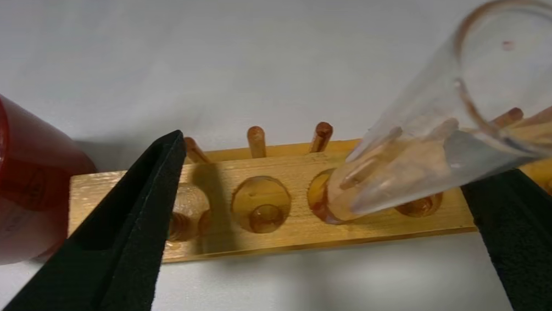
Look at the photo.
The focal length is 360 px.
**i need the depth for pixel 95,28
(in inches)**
10.4 inches

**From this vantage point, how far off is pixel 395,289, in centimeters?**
20.7 centimeters

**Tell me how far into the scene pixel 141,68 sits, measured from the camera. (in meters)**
0.253 meters

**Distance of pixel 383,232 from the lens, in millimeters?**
129 millimeters

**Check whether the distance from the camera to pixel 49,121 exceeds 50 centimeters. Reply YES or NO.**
NO

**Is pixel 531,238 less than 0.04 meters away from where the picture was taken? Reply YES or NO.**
NO

